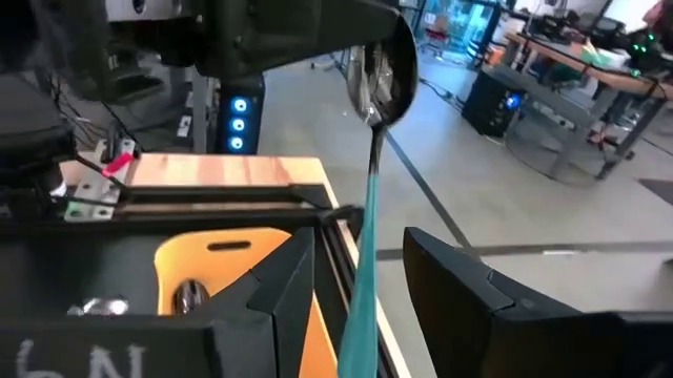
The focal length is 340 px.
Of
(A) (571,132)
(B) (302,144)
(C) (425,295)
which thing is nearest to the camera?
(C) (425,295)

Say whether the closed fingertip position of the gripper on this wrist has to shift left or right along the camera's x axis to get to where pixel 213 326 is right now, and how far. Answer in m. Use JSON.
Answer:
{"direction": "left", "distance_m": 0.023}

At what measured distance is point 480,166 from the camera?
2.658 metres

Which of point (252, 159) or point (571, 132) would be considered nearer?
point (252, 159)

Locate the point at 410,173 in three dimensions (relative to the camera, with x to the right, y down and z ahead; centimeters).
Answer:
(52.7, -8.6, 237.6)

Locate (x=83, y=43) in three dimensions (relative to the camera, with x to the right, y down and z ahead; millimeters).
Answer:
(-70, -40, 95)

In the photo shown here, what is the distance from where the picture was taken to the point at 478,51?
178.95 inches

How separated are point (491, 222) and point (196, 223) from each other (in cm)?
199.2

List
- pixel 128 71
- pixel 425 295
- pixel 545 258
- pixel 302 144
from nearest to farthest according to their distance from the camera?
1. pixel 425 295
2. pixel 128 71
3. pixel 545 258
4. pixel 302 144

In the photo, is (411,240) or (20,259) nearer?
(411,240)

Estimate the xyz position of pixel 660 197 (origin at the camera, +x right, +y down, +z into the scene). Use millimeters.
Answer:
(2683, 98, 2782)

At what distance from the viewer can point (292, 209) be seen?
51.4 centimetres

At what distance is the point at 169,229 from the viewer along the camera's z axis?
18.04 inches

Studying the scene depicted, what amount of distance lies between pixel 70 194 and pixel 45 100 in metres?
0.136

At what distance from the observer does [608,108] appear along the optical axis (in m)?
2.488

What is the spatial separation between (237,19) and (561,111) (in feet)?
10.573

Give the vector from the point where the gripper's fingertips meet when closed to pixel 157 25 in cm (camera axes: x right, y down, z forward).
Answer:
(-7.7, -7.9, 1.8)

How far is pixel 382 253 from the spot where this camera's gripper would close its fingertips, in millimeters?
1618

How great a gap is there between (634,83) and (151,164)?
9.874 feet

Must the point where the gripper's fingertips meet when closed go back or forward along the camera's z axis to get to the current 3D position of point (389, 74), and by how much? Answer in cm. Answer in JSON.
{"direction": "forward", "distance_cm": 5.7}

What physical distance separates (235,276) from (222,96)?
155.6 cm

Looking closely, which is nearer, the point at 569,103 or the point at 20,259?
the point at 20,259

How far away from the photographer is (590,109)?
8.226ft

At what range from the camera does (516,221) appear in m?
2.149

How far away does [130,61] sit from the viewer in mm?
119

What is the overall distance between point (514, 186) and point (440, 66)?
2648 mm

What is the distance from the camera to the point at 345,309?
1.342 ft
